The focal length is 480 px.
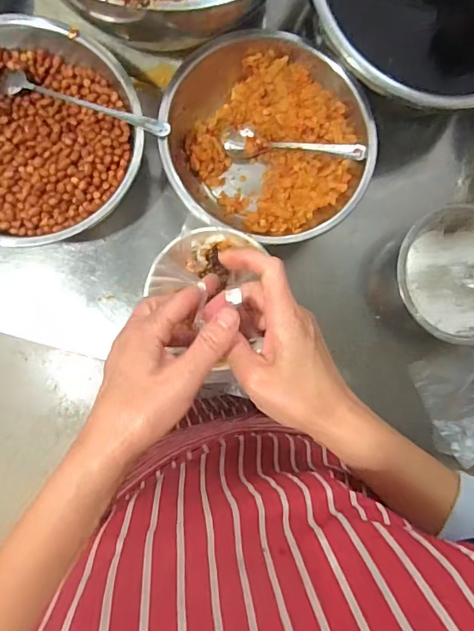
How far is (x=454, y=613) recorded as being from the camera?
18.7 cm

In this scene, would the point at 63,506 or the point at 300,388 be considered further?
the point at 300,388

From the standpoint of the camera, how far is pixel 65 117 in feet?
1.554

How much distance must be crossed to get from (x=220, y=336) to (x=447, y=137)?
22.23 inches

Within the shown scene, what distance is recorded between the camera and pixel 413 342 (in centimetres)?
55.4

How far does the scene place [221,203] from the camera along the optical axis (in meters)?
0.523

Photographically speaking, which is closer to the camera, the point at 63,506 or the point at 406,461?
the point at 63,506

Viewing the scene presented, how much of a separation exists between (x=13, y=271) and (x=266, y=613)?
420mm

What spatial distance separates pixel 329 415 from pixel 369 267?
0.291m

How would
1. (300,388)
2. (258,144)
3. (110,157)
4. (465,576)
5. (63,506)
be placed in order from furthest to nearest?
(258,144)
(110,157)
(300,388)
(63,506)
(465,576)

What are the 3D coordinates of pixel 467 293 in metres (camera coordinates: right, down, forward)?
(0.262, -0.027, 0.536)

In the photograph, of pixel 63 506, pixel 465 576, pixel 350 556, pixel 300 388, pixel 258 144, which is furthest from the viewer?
pixel 258 144

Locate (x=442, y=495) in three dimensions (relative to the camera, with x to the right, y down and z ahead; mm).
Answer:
(129, 112, 305)

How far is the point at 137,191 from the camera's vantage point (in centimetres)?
58.2

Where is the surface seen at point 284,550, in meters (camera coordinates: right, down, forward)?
(0.023, 0.116, 0.242)

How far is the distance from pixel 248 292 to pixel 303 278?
20.2 centimetres

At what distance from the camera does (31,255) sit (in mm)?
503

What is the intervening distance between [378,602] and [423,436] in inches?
14.65

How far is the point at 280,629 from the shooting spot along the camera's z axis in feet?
0.652

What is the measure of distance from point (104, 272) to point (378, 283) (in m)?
0.313

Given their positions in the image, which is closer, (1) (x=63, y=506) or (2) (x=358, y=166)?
(1) (x=63, y=506)

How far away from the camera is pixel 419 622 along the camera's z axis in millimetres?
189

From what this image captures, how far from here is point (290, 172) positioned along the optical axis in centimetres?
52.1
